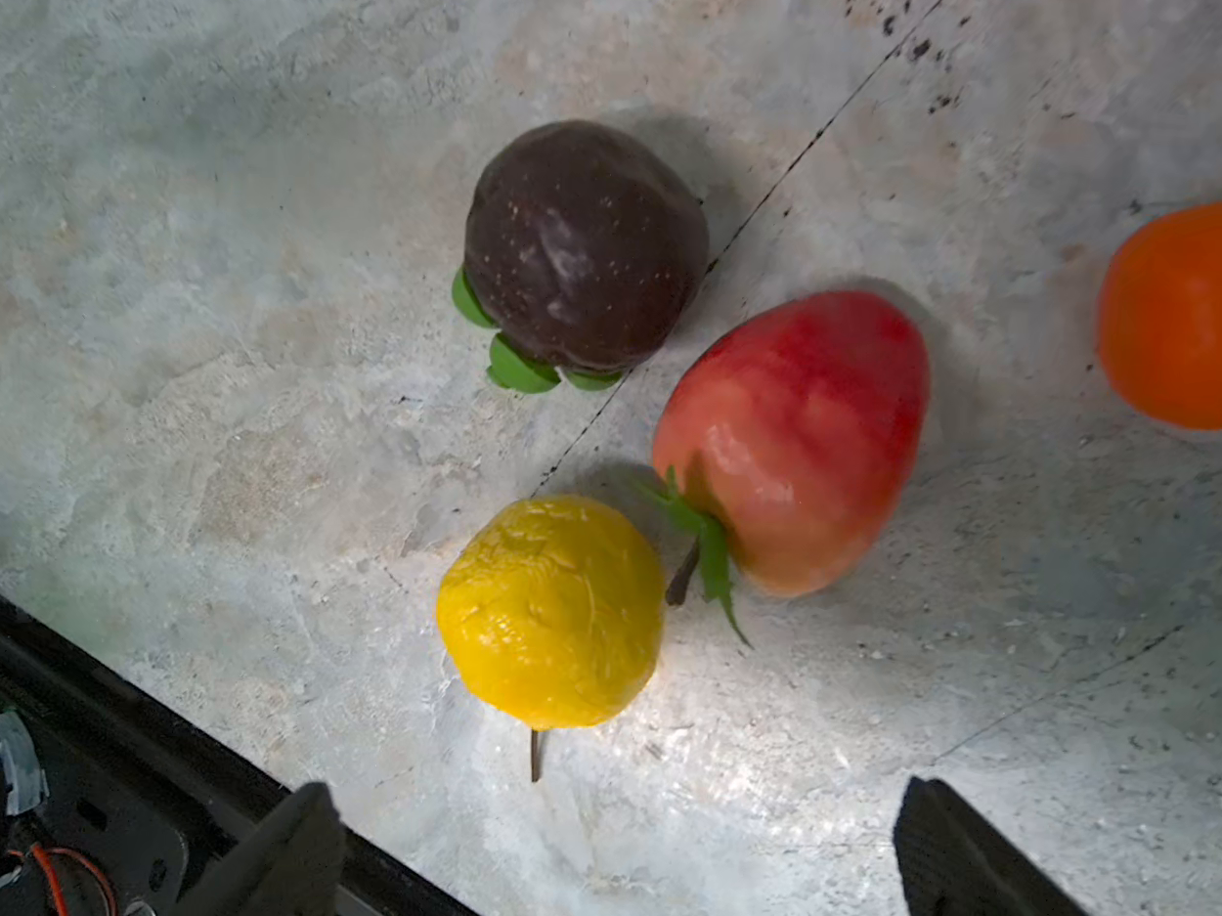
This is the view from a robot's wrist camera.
Is the dark round fruit seen at (582, 246) narrow enough to fit between gripper fingers that open to 40 mm?
(A) No
(B) Yes

A

quick one: does the red strawberry seen at (794, 439) move right or left to get to the yellow pear?
(A) right
(B) left

B

Express, in the camera's frame, the shift needed to bring the dark round fruit seen at (582, 246) to the location of the yellow pear seen at (552, 610): left/right, up/down, forward/back.
(A) left 7 mm, up 75 mm, forward 4 mm
(B) left 7 mm, down 75 mm, forward 4 mm

B

Would the yellow pear be too wide to fit between fingers spread 100 mm apart?
(A) No
(B) Yes

A

In the image, should the red strawberry seen at (794, 439) move up or down to reach the yellow pear?
(A) up
(B) down

B

